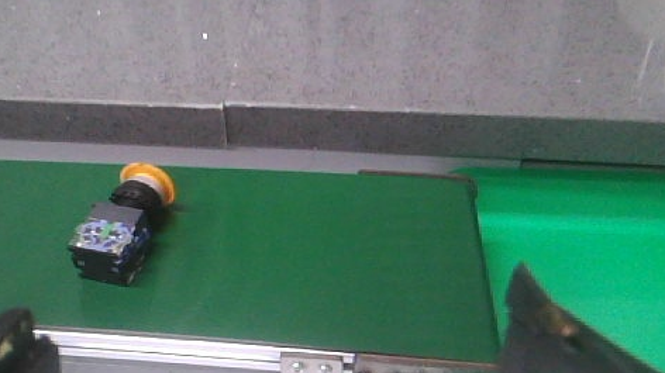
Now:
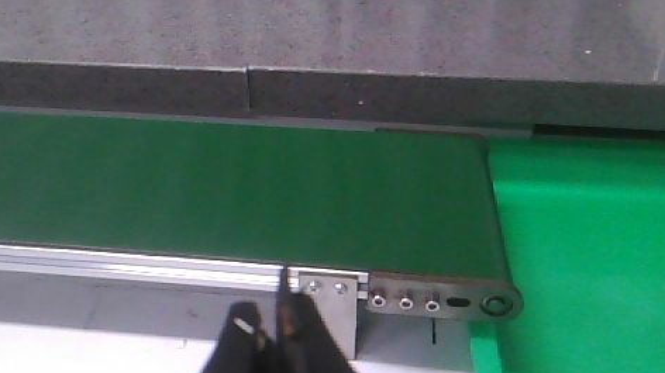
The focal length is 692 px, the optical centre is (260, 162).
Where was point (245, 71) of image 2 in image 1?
[222, 107]
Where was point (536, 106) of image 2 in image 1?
[525, 142]
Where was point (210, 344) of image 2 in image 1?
out of view
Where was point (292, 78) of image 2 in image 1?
[271, 114]
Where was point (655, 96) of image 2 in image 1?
[648, 133]
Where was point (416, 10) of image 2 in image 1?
[400, 28]
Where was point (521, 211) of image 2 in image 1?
[510, 249]
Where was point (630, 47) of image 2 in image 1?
[622, 74]
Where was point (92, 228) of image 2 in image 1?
[63, 302]
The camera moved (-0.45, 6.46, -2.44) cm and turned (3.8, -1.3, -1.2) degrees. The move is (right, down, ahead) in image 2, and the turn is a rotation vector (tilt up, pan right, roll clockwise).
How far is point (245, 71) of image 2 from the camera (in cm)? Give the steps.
Match in image 1: (222, 107)
Lens distortion: small
With the camera's turn undone = (222, 107) rotated by (-3.8, 1.3, 1.2) degrees = (239, 152)
Disparity in y = 152 - 71 = 81 px
Pixels from centre = 152 - 162 = -10 px
Depth = (focal length · move down - pixels from centre · move ahead) / disparity = (692 · 6.46 - (-10) · (-2.44)) / 81 = (4470.32 - 24.4) / 81 = 4445.92 / 81 = 54.9 cm
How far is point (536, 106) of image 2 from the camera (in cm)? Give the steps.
Match in image 1: (525, 142)
Lens distortion: small
With the camera's turn undone = (525, 142) rotated by (-3.8, 1.3, 1.2) degrees = (543, 194)
Disparity in y = 194 - 106 = 88 px
Pixels from centre = 194 - 162 = 32 px
Depth = (focal length · move down - pixels from centre · move ahead) / disparity = (692 · 6.46 - 32 · (-2.44)) / 88 = (4470.32 - (-78.08)) / 88 = 4548.4 / 88 = 51.7 cm
